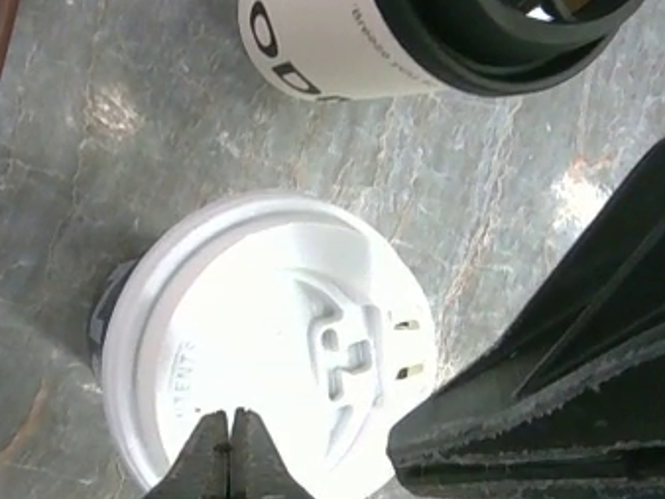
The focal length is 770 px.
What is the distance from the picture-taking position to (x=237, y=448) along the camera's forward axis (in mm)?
118

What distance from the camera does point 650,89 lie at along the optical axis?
1.310 feet

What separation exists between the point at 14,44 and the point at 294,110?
0.105 m

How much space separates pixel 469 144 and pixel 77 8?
6.74 inches

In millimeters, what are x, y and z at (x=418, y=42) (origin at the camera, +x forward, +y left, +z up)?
(200, -20, 50)

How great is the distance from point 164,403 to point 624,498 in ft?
0.323

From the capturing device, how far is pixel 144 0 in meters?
0.276

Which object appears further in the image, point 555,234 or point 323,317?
point 555,234

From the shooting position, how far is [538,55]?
8.17 inches

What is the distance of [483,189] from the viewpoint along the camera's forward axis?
351 mm

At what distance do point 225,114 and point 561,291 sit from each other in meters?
0.178

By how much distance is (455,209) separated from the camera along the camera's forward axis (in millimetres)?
345

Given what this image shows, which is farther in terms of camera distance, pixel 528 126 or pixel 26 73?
pixel 528 126

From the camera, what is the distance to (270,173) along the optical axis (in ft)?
0.988

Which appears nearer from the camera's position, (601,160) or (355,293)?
(355,293)

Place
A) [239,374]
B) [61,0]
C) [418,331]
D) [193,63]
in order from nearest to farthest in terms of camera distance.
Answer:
[239,374] < [418,331] < [61,0] < [193,63]

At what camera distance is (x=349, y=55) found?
0.237 meters

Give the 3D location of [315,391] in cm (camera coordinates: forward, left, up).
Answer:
(18.8, 0.4, -3.5)

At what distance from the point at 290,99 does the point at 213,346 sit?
0.153 metres

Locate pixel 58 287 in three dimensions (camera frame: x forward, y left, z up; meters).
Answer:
(0.261, 0.096, -0.013)

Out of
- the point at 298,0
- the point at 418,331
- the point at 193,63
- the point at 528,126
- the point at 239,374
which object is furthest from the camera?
the point at 528,126

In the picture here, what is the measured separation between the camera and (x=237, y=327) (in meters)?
0.177

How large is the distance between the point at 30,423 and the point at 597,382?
213 millimetres
